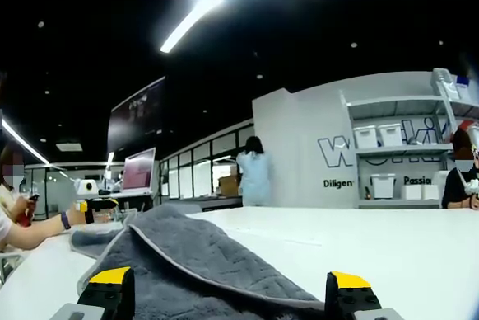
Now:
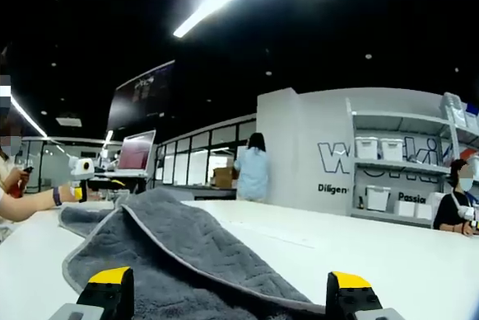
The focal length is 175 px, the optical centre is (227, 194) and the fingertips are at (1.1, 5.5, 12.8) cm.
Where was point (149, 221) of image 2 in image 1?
[156, 237]
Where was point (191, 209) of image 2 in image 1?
[196, 222]
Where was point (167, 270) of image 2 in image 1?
[177, 282]
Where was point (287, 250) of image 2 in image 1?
[294, 251]
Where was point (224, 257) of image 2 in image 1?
[230, 265]
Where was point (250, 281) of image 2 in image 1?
[256, 285]
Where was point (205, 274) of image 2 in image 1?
[212, 282]
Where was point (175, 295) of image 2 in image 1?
[185, 305]
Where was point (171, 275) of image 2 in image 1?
[181, 287]
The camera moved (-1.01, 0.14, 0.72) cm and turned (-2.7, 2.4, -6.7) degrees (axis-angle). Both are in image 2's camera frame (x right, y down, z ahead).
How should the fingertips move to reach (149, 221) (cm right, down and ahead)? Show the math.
Same point in image 1: (156, 237)
Lens distortion: small
Without the rotation = (156, 237) rotated by (2.7, -2.4, 6.7) degrees = (144, 220)
Shift in x = 144 - 149 = -5 px, too small to triangulate
Depth ≈ 21.8 cm
Right of the camera ≈ -10.5 cm
Down from the camera ≈ 3.7 cm
From the fingertips = (right, down, depth) - fingertips = (-10.5, 3.7, 21.8) - (1.1, 5.5, 12.8) = (-11.6, -1.8, 9.0) cm
Between the fingers? no
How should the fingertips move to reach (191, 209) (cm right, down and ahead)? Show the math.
Same point in image 1: (196, 222)
Lens distortion: small
Without the rotation = (196, 222) rotated by (2.7, -2.4, 6.7) degrees = (186, 210)
Shift in x = 186 - 191 = -5 px, too small to triangulate
Depth ≈ 28.6 cm
Right of the camera = (x - centre x) · depth / focal length = (191 - 227) · 28.6 / 175 = -5.9 cm
Down from the camera = (y - centre y) · depth / focal length = (209 - 194) · 28.6 / 175 = 2.5 cm
From the fingertips = (right, down, depth) - fingertips = (-5.9, 2.5, 28.6) - (1.1, 5.5, 12.8) = (-7.0, -3.0, 15.8) cm
Between the fingers? no
